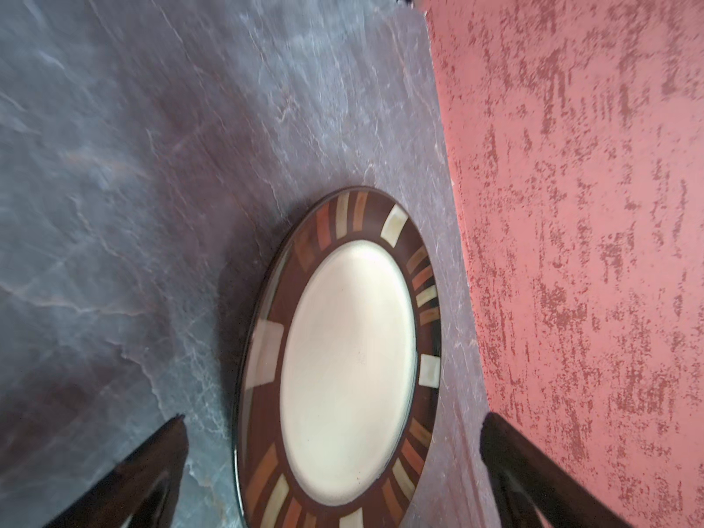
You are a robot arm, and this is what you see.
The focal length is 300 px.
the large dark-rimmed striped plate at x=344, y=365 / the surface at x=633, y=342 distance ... 432 millimeters
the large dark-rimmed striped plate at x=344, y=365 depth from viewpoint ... 193 millimeters
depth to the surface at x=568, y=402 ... 496 millimeters
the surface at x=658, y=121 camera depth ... 320 millimeters
